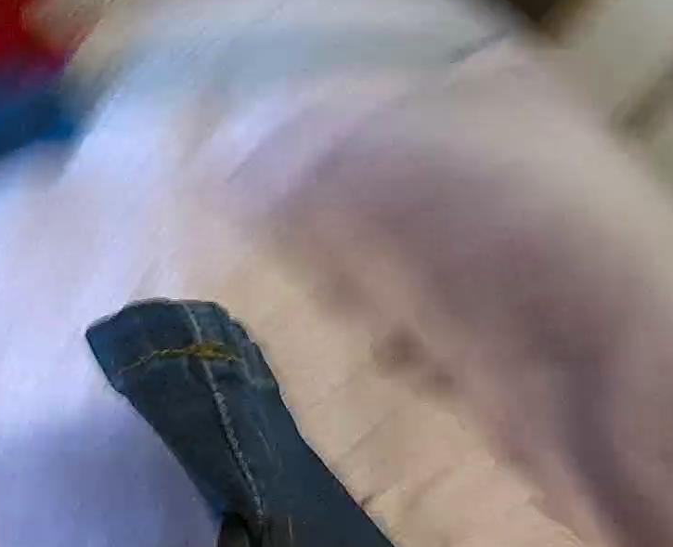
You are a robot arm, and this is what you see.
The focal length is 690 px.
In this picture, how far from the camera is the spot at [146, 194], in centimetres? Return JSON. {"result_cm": 31.0}
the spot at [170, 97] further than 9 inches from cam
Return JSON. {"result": true}
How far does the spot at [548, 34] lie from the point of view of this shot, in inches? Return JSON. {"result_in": 69.0}
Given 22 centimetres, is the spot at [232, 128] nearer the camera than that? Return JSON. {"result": false}
